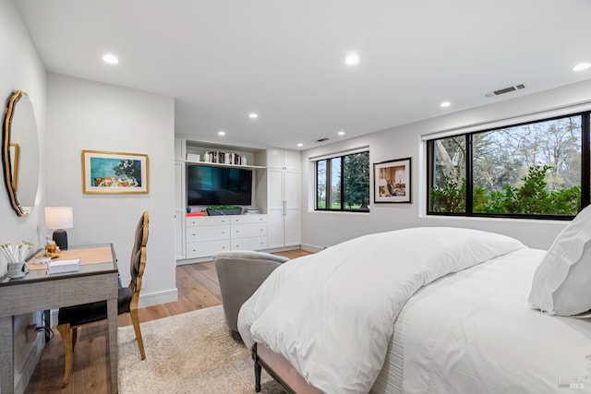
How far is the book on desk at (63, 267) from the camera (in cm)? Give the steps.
Endpoints: (47, 268), (80, 264)
Physical size ~ 19.2 cm
Apparent size = sqrt((80 - 47)**2 + (268 - 264)**2) = 33 px
Focal length ~ 270 px
Distance = focal length * physical size / apparent size = 270 * 19.2 / 33 = 157.1 cm
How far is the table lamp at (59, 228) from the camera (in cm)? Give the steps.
Endpoints: (61, 206), (61, 249)
Physical size ~ 36.3 cm
Apparent size = 249 - 206 = 43 px
Distance = focal length * physical size / apparent size = 270 * 36.3 / 43 = 227.9 cm
